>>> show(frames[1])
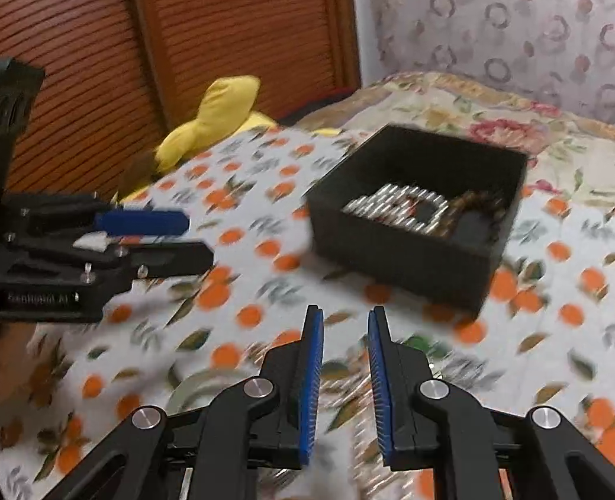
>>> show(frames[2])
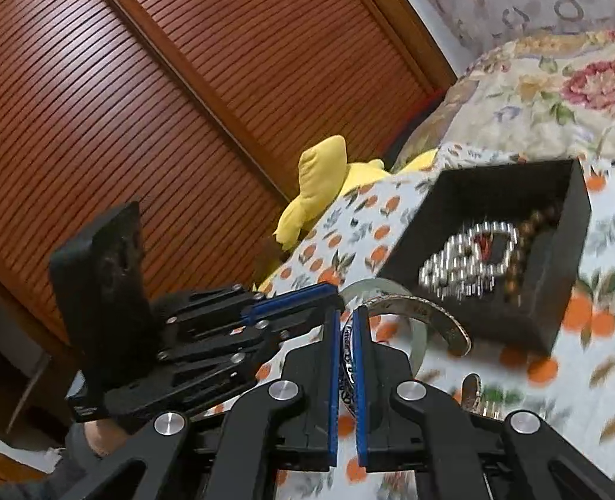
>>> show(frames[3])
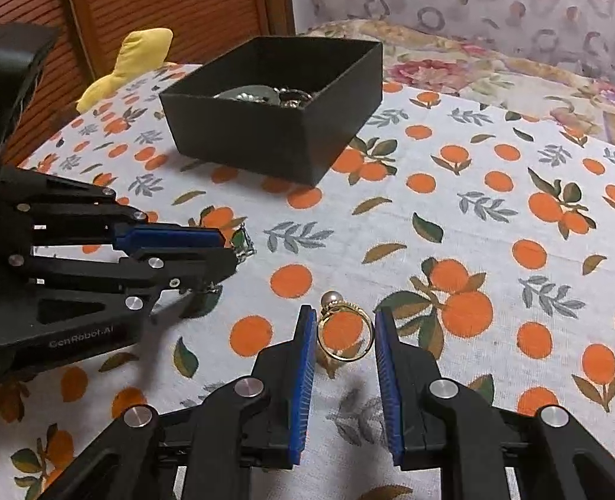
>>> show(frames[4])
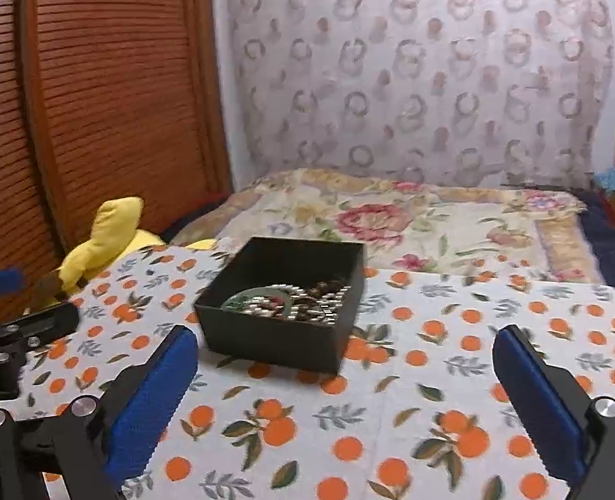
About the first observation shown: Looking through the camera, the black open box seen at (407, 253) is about 8 in away.
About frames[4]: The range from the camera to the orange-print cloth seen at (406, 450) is 9 in.
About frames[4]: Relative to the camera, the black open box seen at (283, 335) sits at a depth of 11 in.
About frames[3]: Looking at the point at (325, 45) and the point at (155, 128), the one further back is the point at (155, 128).
